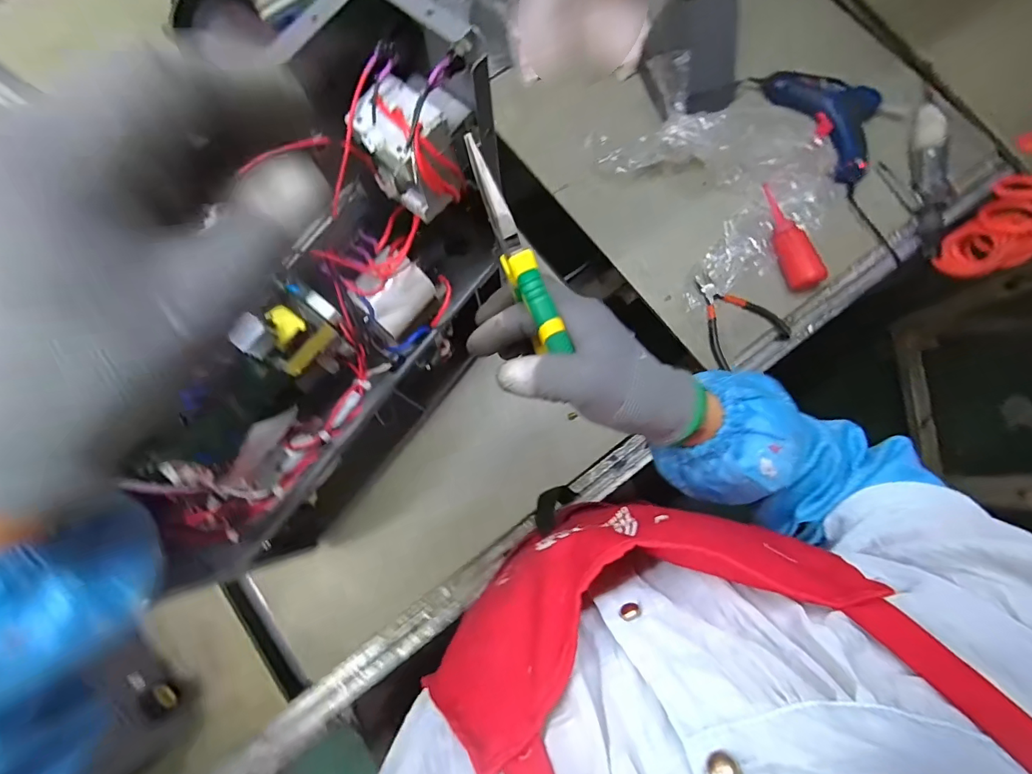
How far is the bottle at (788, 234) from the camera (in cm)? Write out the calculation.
Edge pixels: (762, 185), (816, 287)
Real span ≈ 17.2 cm
Span in pixels = sqrt((816 - 762)^2 + (287 - 185)^2) = 115 px
Focal length ≈ 470 px
Depth = focal length * real span / span in pixels = 470 * 17.2 / 115 = 70.3 cm
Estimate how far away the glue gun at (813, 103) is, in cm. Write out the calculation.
Edge pixels: (770, 74), (861, 179)
Real span ≈ 21.8 cm
Span in pixels = sqrt((861 - 770)^2 + (179 - 74)^2) = 139 px
Depth = focal length * real span / span in pixels = 470 * 21.8 / 139 = 73.7 cm
